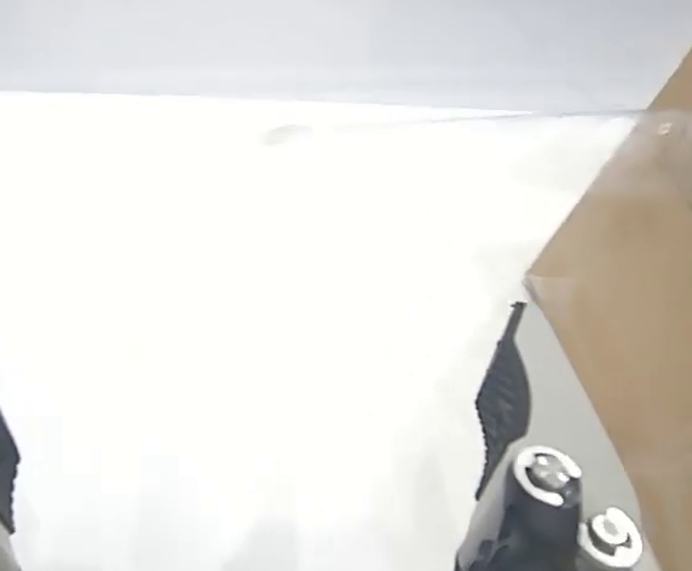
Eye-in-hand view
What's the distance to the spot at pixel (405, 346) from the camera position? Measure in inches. I'd say 12.0in.
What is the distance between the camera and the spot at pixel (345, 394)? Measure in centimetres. Around 27.9cm.
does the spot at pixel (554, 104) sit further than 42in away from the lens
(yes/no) yes
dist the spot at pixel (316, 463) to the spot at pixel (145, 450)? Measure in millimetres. Around 75mm.
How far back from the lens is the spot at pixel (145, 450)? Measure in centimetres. Its depth is about 23.8cm.
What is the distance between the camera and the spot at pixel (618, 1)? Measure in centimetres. I'd say 225.4cm.
